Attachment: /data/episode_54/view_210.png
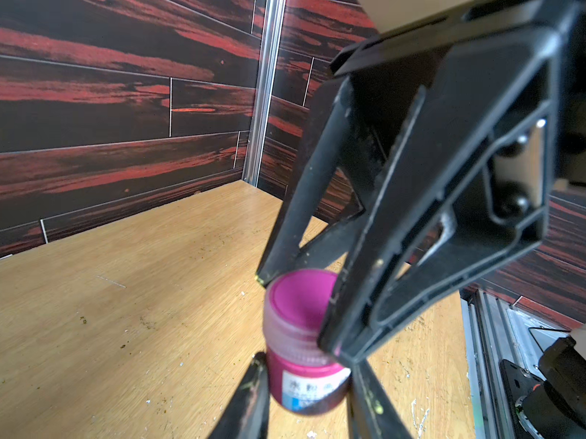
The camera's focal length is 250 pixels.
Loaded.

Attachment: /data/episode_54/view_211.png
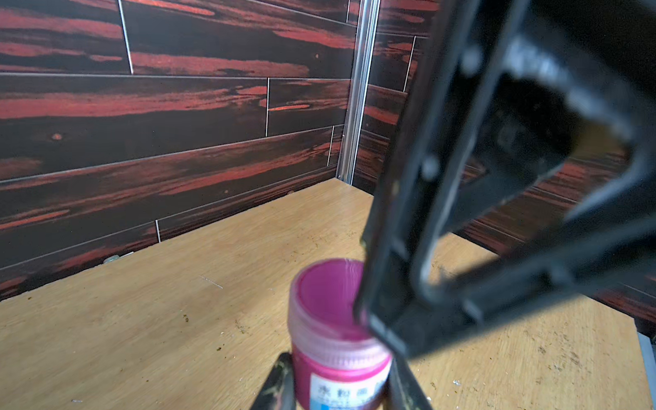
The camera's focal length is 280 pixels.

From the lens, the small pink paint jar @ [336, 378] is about 7.0 centimeters away.
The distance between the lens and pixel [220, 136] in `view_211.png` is 51.0 centimeters.
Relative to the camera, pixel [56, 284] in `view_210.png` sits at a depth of 36.5 centimeters.
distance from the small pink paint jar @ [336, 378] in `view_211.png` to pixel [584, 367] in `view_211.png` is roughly 50.5 centimeters
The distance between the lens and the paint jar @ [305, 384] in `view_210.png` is 7.1 centimeters.
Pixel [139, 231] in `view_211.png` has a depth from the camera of 47.2 centimeters.
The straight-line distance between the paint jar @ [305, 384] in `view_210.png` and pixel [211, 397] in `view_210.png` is 28.4 centimeters.
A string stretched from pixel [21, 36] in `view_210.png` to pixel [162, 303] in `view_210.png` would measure 35.4 centimeters.
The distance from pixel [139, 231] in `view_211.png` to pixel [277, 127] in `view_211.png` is 31.5 centimeters.
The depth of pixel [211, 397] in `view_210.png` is 29.0 centimeters.
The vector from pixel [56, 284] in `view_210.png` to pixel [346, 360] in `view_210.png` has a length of 46.3 centimeters.
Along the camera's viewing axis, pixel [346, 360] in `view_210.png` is 6.8 centimeters out.
